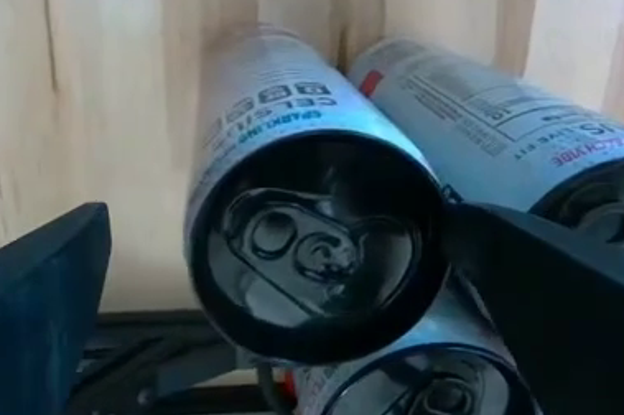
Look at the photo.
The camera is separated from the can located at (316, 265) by 0.11 m.
